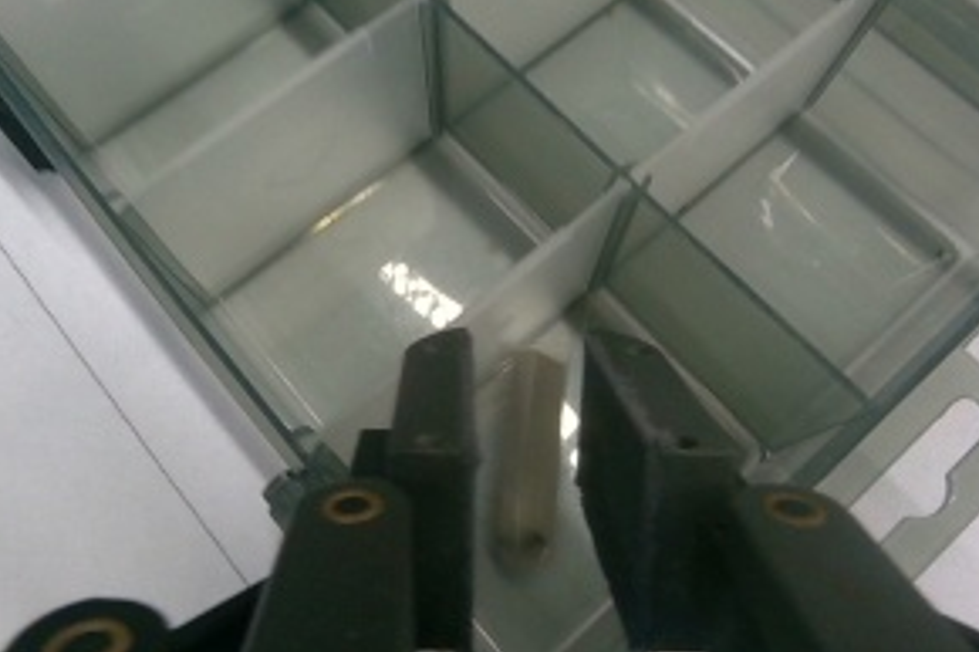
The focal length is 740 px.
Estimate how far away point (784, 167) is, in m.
0.16
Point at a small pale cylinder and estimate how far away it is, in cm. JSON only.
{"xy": [524, 461], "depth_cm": 12.2}
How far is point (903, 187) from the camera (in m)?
0.15
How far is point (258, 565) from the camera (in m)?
0.14
